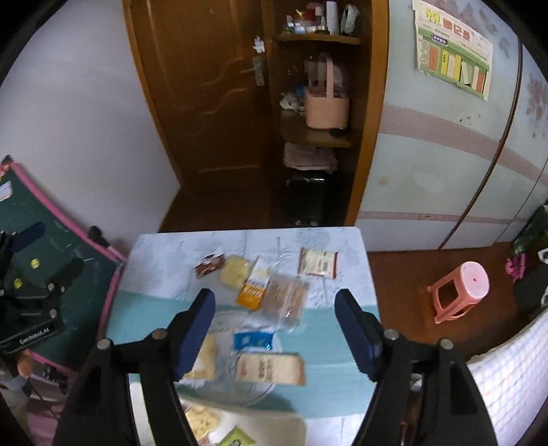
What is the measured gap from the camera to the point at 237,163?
1.512 metres

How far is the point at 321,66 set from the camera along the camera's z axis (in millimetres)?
580

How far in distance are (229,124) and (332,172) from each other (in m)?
0.758

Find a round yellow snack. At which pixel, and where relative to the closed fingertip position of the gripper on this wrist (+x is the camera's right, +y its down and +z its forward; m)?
(234, 272), offset (-0.089, 0.041, 0.314)

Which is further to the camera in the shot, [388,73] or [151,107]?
[151,107]

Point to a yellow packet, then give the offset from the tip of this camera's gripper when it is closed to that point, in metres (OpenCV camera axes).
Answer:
[204,359], offset (-0.135, 0.196, 0.204)

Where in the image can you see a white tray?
(267, 429)

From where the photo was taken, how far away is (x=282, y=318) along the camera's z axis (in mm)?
368

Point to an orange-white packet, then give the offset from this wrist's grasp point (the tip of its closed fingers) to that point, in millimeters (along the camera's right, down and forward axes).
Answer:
(255, 286), offset (-41, 70, 301)

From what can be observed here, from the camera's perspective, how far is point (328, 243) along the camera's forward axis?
502 mm

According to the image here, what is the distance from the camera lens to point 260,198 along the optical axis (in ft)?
5.222

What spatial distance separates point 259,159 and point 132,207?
0.958 metres

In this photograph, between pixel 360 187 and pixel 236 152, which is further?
pixel 236 152

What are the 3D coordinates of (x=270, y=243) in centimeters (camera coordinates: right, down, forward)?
(-1.1, 1.7, 51.8)

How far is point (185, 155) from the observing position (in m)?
1.448

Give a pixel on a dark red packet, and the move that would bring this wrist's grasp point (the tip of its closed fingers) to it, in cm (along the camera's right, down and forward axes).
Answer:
[210,265], offset (-15.4, 3.2, 34.9)

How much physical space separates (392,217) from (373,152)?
0.439 meters

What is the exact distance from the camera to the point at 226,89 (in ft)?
3.417

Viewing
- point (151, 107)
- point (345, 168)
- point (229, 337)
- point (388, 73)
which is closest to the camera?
point (229, 337)

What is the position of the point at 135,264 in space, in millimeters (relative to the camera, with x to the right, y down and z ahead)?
(-405, 82, 508)

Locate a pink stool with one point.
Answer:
(459, 292)

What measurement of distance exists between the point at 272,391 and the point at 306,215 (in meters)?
1.123

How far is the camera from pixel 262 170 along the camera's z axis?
153.4 centimetres
